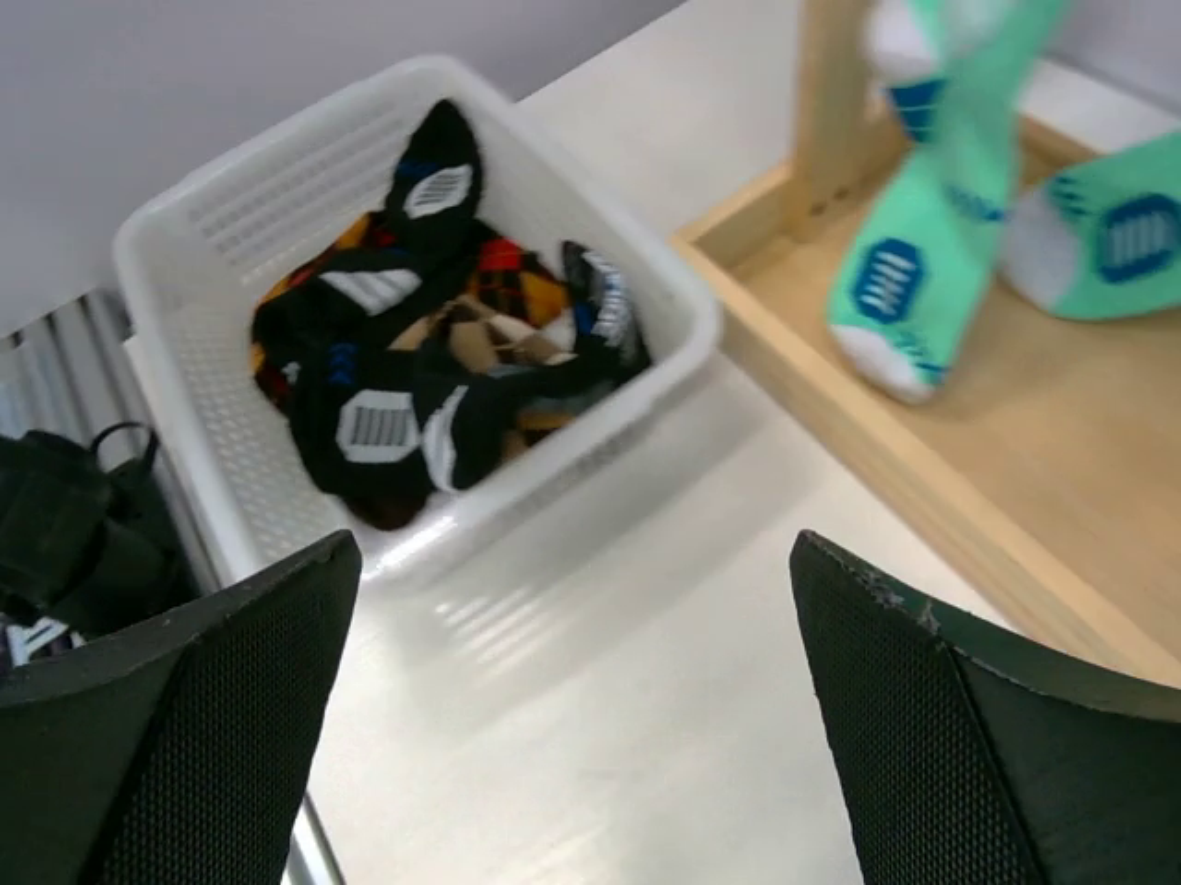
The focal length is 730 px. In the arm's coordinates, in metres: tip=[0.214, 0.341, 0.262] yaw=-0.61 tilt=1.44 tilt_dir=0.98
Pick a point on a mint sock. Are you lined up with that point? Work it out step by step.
Mint sock: at (1093, 240)
Going straight down, the gripper lands at: (662, 756)
Error right in the picture: about 0.268 m
Error up in the picture: about 0.259 m
Picture right, in the arm's axes = (cos(yaw), sin(yaw)) = (cos(-0.61), sin(-0.61)) = (0.820, -0.573)
Picture up, in the arm's axes = (-sin(yaw), cos(yaw)) = (0.573, 0.820)
Move = error right * picture right + error up * picture up = 0.268 * (0.820, -0.573) + 0.259 * (0.573, 0.820) = (0.368, 0.059) m
Target = tip + move = (0.214, 0.341) + (0.368, 0.059) = (0.582, 0.400) m
Distance to move = sqrt(0.368^2 + 0.059^2) = 0.373 m
Lined up (within 0.02 m)? 0.373 >= 0.02, so no
